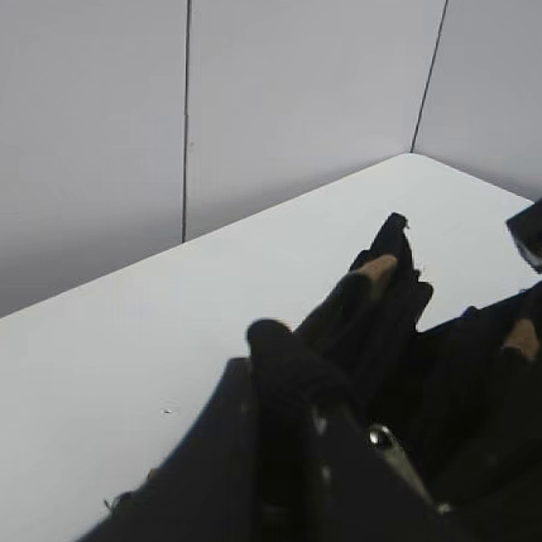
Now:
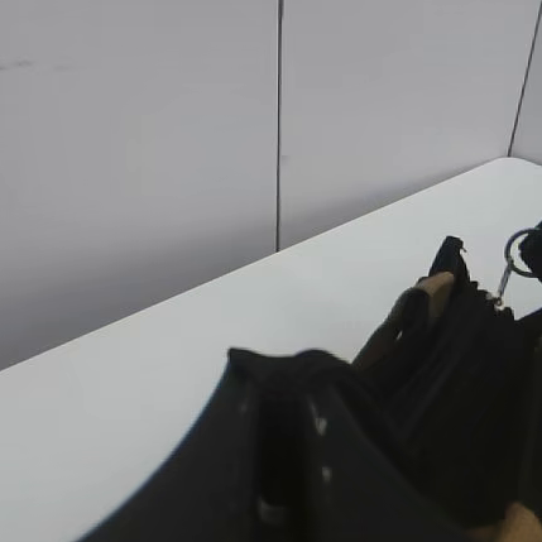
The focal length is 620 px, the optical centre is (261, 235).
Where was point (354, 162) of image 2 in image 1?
[264, 152]
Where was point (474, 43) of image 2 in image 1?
[382, 38]
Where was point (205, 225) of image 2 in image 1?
[106, 214]
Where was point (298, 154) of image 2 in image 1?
[207, 142]
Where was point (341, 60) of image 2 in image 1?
[252, 45]
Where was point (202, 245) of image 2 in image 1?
[103, 235]
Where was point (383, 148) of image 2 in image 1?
[293, 139]
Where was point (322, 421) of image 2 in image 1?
on the gripper
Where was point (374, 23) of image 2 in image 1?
[286, 9]
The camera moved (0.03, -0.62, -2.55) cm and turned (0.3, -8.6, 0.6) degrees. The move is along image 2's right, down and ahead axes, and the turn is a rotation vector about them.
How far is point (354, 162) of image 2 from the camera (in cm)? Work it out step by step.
In image 1: (264, 152)
Lens distortion: small
Corrected for the turn = (264, 152) rotated by (-0.3, 8.6, -0.6) degrees = (357, 154)
Parallax in y = 154 - 162 = -8 px, too small to triangulate
Estimated depth ≈ 70.1 cm
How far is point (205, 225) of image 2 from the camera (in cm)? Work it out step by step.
In image 1: (106, 214)
Lens distortion: small
Corrected for the turn = (106, 214) rotated by (-0.3, 8.6, -0.6) degrees = (202, 219)
Parallax in y = 219 - 225 = -6 px, too small to triangulate
Estimated depth ≈ 62.5 cm
